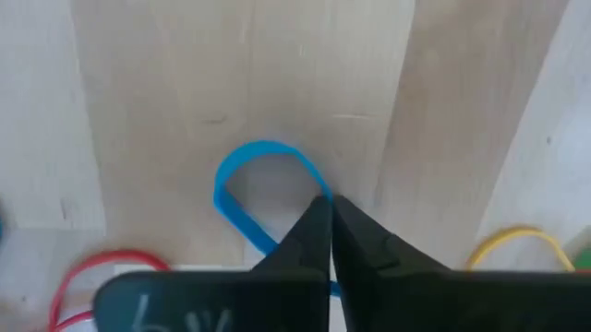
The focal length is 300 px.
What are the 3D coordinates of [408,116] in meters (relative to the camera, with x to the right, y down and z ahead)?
(0.037, -0.016, 0.097)

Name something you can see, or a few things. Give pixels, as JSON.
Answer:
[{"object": "blue band", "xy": [263, 189]}]

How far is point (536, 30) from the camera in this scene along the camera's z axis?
92mm

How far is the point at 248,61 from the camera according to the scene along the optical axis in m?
0.084

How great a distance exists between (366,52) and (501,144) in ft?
0.202

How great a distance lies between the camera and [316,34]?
8.4 centimetres

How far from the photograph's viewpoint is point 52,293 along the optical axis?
105 millimetres

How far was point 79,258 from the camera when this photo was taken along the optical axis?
10.2cm

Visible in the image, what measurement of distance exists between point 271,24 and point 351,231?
0.059 metres

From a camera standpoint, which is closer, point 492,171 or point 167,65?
point 167,65

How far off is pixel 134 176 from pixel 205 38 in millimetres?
47

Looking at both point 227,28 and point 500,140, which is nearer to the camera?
point 227,28

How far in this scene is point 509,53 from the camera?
0.093 m

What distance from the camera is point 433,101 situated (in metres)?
0.096

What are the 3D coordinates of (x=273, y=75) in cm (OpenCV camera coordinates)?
(-0.6, -2.6, 8.6)

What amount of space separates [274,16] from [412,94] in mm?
48

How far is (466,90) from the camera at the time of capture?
0.316 feet

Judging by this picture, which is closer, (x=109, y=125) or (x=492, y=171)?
(x=109, y=125)
